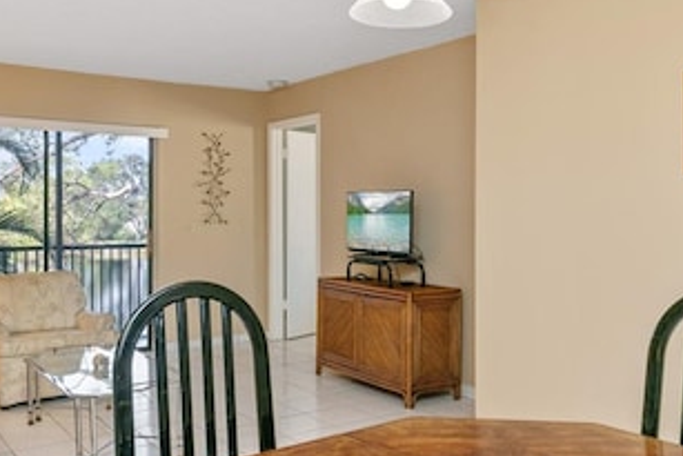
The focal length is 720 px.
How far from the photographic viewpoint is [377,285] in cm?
518

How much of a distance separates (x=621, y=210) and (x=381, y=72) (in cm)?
289

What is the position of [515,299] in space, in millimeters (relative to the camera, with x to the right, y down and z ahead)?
(879, 358, 3628)

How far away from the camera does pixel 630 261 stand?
309cm

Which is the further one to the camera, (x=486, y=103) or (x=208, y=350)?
(x=486, y=103)

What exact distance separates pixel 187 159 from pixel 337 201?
1433 mm

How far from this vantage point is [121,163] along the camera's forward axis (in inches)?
264

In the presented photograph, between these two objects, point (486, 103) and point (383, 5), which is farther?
point (486, 103)

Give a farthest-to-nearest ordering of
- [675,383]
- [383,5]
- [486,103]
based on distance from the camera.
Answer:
[486,103]
[675,383]
[383,5]

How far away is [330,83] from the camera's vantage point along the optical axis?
617 cm

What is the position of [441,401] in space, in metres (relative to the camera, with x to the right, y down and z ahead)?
(0.68, 1.18, 4.89)

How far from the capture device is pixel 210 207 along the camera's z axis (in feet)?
21.7

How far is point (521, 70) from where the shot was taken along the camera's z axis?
354 centimetres

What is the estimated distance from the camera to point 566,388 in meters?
3.38

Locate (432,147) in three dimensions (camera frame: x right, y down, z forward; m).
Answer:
(0.66, -0.58, 5.17)

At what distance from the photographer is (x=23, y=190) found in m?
6.44

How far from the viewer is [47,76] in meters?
5.79

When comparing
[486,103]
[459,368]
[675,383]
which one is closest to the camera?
[675,383]

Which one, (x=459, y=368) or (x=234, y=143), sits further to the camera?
(x=234, y=143)

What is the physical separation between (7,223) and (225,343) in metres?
5.30

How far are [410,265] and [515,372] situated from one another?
5.97ft

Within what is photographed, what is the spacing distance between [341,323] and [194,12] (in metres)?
2.46

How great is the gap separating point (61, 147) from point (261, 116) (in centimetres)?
185
